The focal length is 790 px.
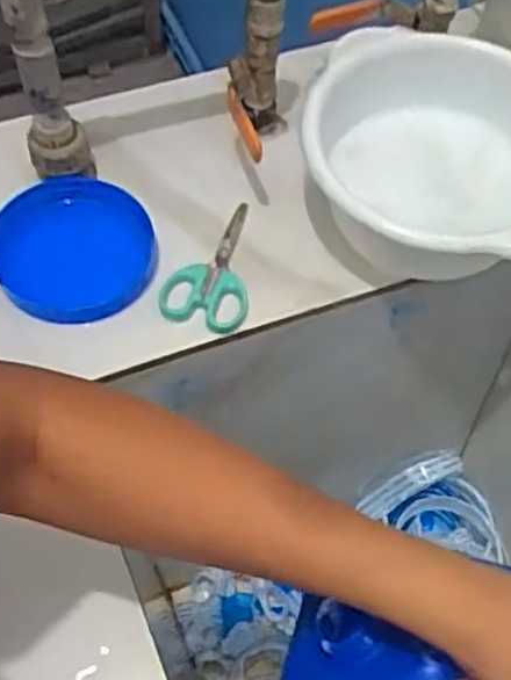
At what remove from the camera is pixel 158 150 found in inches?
27.49

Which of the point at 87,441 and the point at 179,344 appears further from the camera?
the point at 179,344

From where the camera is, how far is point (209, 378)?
623 mm

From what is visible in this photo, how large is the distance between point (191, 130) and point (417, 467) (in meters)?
0.411

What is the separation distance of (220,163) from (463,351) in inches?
10.43

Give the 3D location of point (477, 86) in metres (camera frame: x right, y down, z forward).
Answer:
(0.172, -0.191, 0.652)

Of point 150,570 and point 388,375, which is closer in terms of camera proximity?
point 388,375

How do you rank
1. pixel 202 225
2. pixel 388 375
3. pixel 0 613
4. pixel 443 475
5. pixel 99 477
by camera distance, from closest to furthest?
pixel 99 477
pixel 0 613
pixel 202 225
pixel 388 375
pixel 443 475

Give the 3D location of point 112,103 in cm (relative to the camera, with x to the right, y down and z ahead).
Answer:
(-12.2, -19.6, 72.5)

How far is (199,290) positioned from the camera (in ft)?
1.983

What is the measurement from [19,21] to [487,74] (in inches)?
13.43

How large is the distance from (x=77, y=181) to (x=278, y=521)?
38.9 cm

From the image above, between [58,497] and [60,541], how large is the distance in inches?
6.74

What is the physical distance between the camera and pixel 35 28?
22.12 inches

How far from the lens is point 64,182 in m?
0.643

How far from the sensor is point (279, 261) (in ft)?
2.066

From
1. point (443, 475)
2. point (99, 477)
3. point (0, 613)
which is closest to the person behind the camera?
point (99, 477)

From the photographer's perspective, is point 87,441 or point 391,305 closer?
point 87,441

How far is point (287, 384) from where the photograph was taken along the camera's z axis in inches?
26.62

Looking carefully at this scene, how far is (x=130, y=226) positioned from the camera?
2.095ft

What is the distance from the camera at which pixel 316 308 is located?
0.609m

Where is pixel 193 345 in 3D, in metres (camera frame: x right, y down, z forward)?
(-0.045, 0.006, 0.584)

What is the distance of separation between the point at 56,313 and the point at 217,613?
0.421 m
